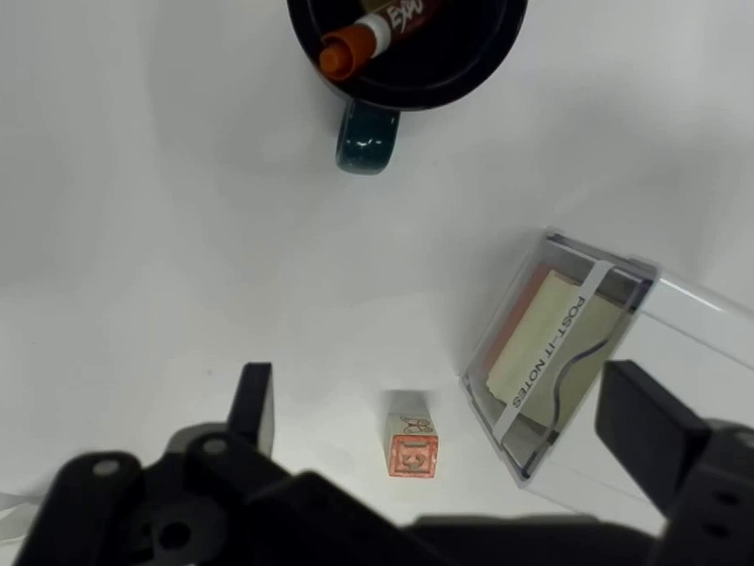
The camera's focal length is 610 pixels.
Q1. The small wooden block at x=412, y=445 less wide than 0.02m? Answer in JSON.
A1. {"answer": false}

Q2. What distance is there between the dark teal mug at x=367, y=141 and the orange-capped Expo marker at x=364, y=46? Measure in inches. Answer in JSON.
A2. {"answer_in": 1.8}

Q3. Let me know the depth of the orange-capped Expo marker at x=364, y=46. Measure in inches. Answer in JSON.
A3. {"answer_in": 10.1}

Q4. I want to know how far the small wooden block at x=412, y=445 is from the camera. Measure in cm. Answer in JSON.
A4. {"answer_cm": 39.1}

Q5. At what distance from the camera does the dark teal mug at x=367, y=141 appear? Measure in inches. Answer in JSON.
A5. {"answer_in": 11.4}

